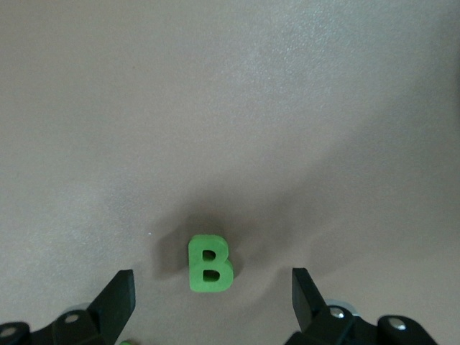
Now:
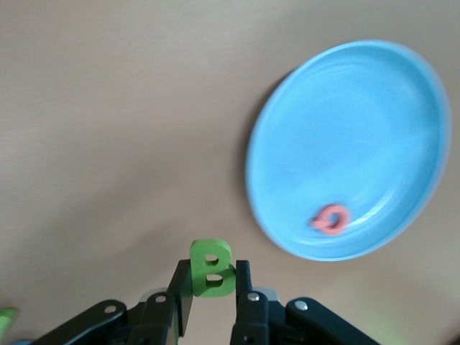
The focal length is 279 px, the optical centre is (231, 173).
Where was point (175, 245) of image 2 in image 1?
[383, 242]
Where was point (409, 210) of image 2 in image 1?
out of view
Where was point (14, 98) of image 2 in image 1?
[150, 50]
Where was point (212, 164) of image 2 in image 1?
[430, 95]
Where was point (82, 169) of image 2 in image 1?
[238, 133]
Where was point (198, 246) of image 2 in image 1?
moved
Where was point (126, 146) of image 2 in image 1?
[294, 89]
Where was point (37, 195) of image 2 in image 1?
[183, 181]
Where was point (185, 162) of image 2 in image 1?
[385, 100]
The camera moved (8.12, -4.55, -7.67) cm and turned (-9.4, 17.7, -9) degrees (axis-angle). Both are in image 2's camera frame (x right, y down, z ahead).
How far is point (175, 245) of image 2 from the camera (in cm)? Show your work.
Match in image 1: (383, 242)
Lens distortion: small
With the camera's turn undone = (383, 242) rotated by (9.4, -17.7, 9) degrees = (275, 204)
Parallax in x = 275 - 175 = 100 px
Pixels from centre = 275 - 231 = 44 px
Depth = (focal length * move right - pixels from centre * move ahead) / parallax = (279 * 8.12 - 44 * (-7.67)) / 100 = (2265.48 - (-337.48)) / 100 = 2602.96 / 100 = 26.0 cm
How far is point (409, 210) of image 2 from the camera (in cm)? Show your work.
Match in image 1: out of view, so can't triangulate
Estimated depth ≈ 27.9 cm
